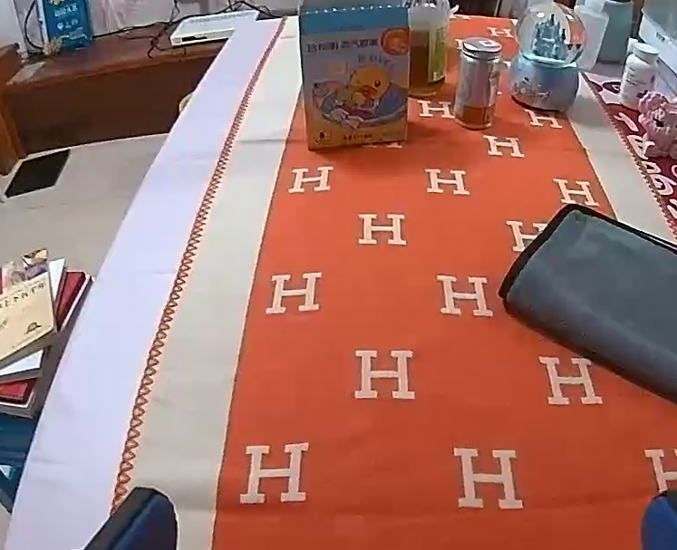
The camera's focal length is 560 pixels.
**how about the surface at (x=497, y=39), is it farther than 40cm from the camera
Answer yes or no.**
Yes.

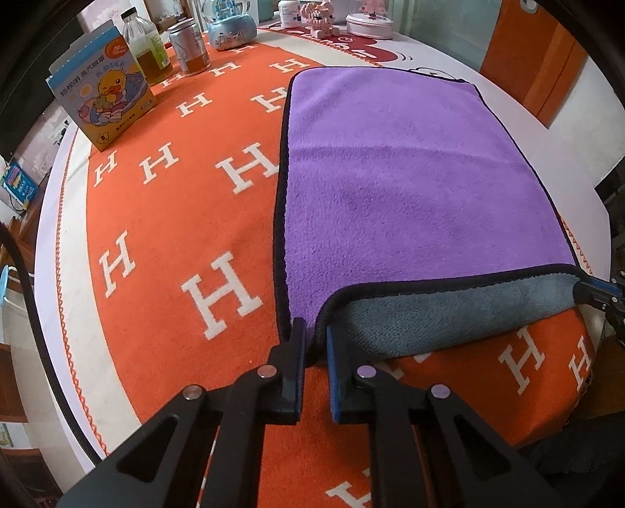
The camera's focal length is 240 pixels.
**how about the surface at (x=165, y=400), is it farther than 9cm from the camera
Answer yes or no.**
Yes.

